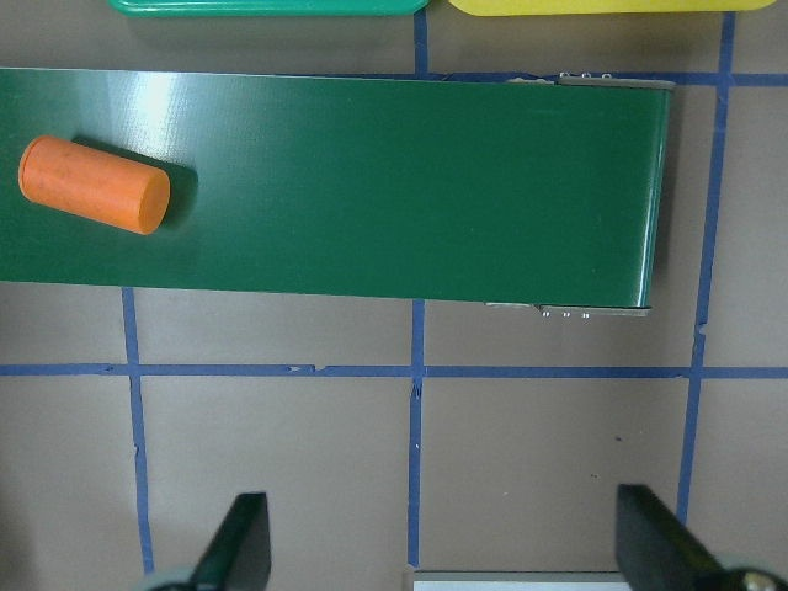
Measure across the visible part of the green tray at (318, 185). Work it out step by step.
True size ≈ 14.6 cm
Opposite edges: (326, 293), (335, 79)
Size in pixels = √((335 − 326)² + (293 − 79)²) = 214 px
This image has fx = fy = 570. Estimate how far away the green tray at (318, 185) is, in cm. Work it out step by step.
Depth = focal length × true size ÷ size in pixels = 570 × 14.6 ÷ 214 = 38.9 cm
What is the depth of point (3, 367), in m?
0.497
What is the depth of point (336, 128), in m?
0.392
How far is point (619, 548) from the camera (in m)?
0.144
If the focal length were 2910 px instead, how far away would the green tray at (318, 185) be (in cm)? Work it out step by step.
Depth = focal length × true size ÷ size in pixels = 2910 × 14.6 ÷ 214 = 198.5 cm
